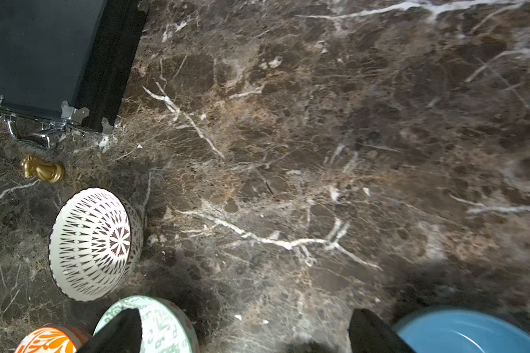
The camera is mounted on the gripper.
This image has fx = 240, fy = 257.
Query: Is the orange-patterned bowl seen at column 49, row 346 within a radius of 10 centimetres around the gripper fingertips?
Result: No
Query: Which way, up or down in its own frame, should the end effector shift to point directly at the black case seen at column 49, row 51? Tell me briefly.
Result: It's up.
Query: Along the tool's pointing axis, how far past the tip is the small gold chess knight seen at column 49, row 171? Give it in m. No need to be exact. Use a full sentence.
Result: For the fingertips to be even with the small gold chess knight seen at column 49, row 171, the arm must advance 0.25 metres.
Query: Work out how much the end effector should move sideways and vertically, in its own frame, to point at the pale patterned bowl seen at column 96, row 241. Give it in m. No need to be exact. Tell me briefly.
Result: Move the gripper 0.17 metres left and 0.10 metres down.
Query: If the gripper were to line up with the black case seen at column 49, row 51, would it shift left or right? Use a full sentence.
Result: In the photo, the black case seen at column 49, row 51 is found to the left of the gripper.
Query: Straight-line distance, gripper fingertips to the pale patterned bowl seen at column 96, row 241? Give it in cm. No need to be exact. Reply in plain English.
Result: Straight-line range from the fingertips to the pale patterned bowl seen at column 96, row 241: 26 centimetres.
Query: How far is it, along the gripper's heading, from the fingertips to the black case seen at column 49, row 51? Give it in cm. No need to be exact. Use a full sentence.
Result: Along the gripper's pointing direction, the black case seen at column 49, row 51 lies ahead of the fingertips by 29 centimetres.
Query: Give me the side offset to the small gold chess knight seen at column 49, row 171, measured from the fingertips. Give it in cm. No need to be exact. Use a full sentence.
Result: To line the gripper up with the small gold chess knight seen at column 49, row 171, it needs to move 28 centimetres left.
